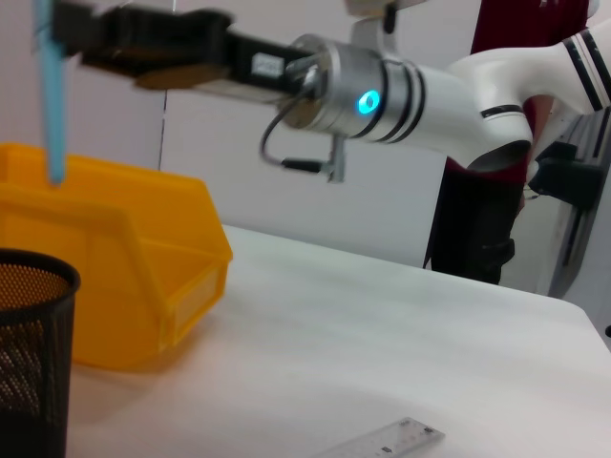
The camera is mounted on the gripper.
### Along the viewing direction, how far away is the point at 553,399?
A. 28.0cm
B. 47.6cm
B

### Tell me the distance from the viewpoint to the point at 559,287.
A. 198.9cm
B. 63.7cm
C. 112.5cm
A

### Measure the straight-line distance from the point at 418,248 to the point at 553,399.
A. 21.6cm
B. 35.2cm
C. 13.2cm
B

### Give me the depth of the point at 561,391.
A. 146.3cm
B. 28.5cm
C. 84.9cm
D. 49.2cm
D

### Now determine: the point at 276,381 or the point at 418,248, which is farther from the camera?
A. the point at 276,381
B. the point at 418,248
B

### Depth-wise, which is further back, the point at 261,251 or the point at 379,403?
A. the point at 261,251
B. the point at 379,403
A

